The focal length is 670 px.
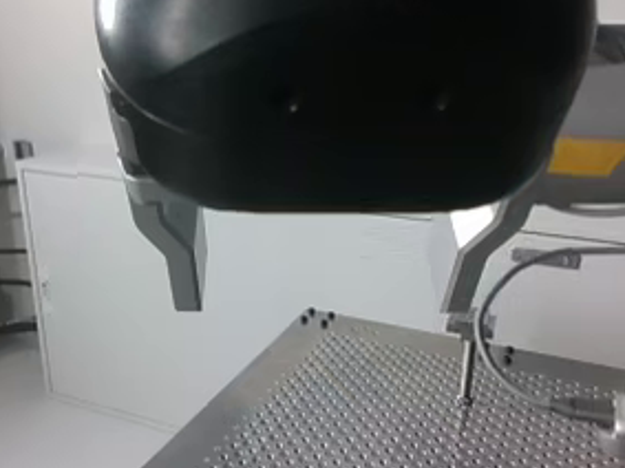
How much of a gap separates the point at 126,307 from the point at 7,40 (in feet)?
2.821

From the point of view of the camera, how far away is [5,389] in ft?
6.562

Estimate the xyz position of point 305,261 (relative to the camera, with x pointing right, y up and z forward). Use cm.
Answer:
(-1.5, -6.1, 148.9)

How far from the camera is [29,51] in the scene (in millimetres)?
1883

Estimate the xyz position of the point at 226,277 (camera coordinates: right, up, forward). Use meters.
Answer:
(-0.204, -0.102, 1.577)

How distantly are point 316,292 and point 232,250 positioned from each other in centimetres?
22.1

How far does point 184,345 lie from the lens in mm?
1687

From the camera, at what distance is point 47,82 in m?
1.892

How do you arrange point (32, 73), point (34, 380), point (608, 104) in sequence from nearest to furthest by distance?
point (608, 104) → point (32, 73) → point (34, 380)

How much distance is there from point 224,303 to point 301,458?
98.4cm

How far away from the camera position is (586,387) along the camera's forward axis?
794mm

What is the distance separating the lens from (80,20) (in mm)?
1783

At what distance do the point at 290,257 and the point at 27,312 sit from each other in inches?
46.53

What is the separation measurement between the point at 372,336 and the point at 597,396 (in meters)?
0.276

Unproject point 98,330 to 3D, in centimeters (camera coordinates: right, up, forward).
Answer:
(-58.2, -26.1, 178.5)

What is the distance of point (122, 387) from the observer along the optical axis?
1818 mm

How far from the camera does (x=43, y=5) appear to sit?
1819 mm

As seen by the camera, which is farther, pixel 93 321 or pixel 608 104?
pixel 93 321

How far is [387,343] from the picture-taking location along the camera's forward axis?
0.886 metres

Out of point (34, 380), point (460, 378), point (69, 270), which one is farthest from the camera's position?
point (34, 380)

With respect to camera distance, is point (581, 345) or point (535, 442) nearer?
point (535, 442)

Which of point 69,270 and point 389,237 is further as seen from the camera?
point 69,270

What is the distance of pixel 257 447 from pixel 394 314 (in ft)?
2.699
